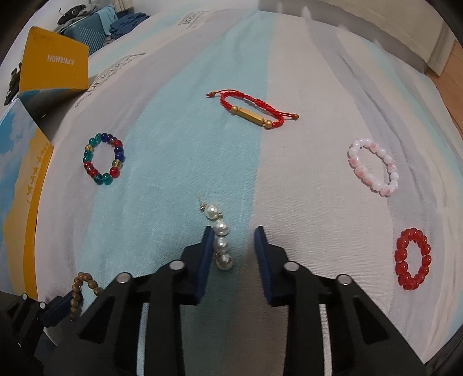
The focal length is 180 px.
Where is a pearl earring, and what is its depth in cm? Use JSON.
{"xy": [224, 261], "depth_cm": 11.3}
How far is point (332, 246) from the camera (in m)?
0.121
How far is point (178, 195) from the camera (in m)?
0.137
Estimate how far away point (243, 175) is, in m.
0.146
